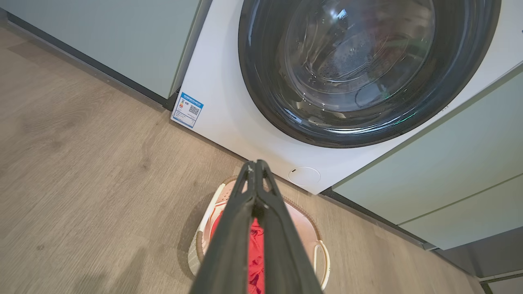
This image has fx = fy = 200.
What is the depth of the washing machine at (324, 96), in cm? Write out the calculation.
True size ≈ 75.2 cm
Opposite edges: (178, 96), (471, 96)
Size in the image = 471 − 178 = 293 px
Depth = focal length × true size ÷ size in the image = 200 × 75.2 ÷ 293 = 51.3 cm
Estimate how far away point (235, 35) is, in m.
0.433
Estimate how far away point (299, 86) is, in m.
0.498
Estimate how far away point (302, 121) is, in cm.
52.7
